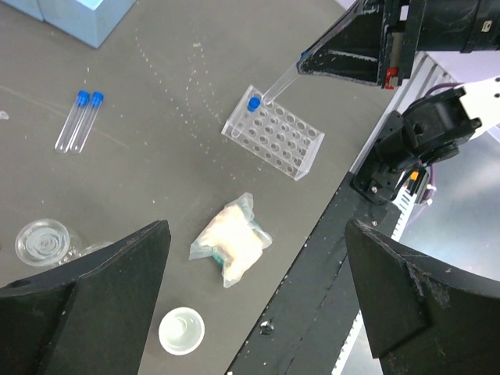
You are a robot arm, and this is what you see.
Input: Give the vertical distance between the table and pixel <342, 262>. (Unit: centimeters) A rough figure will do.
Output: 0
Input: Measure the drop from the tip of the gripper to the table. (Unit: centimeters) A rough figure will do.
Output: 24
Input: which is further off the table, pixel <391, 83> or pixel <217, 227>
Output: pixel <391, 83>
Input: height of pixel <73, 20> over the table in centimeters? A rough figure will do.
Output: 3
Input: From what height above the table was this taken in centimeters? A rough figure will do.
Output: 38
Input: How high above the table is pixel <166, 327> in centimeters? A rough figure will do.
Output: 3
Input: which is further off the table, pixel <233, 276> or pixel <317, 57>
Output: pixel <317, 57>
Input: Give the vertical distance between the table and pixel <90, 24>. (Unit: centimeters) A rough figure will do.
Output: 4
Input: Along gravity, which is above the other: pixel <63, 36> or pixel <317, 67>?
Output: pixel <317, 67>
